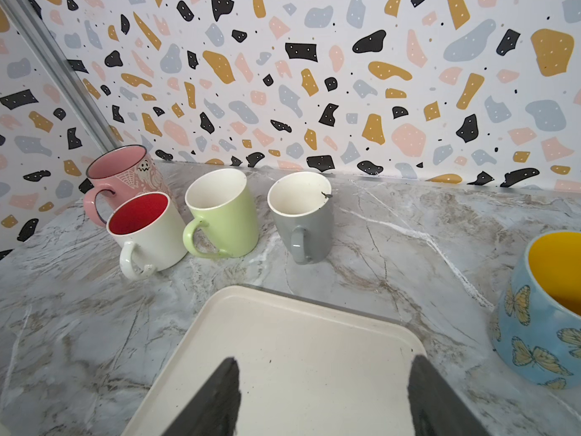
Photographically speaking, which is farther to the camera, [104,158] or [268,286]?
[104,158]

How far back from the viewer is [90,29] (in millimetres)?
566

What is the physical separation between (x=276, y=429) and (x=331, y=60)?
17.86 inches

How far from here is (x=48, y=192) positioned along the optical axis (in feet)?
2.177

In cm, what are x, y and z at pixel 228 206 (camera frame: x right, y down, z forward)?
(-7.5, -1.4, 36.6)

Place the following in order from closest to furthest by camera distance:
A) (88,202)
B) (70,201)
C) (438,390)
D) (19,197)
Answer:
(438,390)
(88,202)
(19,197)
(70,201)

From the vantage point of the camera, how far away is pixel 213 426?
0.078 m

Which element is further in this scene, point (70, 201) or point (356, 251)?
point (70, 201)

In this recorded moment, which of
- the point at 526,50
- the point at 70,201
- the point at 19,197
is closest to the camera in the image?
the point at 526,50

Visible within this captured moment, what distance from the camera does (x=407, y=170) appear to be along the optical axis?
1.640 feet

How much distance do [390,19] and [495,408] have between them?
441mm

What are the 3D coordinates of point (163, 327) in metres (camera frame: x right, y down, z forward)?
(-0.158, 0.128, 0.383)

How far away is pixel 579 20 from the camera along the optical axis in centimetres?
28.9

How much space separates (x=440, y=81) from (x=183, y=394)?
49.8 centimetres

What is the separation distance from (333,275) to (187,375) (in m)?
0.197

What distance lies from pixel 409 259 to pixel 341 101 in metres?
0.269

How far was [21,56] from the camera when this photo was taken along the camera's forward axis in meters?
0.597

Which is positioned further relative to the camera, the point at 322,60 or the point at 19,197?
the point at 19,197

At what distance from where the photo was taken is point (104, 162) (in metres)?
0.487

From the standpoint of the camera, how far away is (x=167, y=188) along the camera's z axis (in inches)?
20.13

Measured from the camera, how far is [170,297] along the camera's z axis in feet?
1.358

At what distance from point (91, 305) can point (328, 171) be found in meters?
0.431

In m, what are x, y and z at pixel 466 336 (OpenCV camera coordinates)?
(0.192, 0.119, 0.286)
